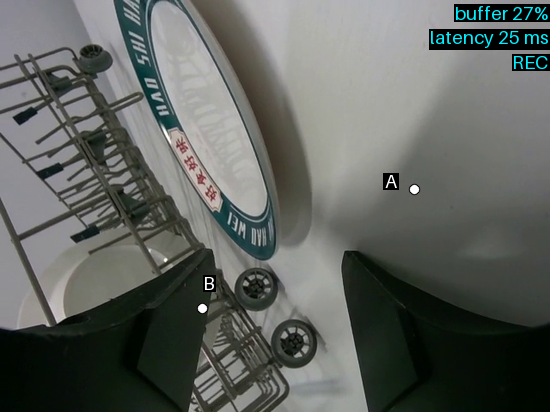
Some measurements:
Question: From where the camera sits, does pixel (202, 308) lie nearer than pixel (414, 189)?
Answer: no

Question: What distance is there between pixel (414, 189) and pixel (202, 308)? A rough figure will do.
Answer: 86 mm

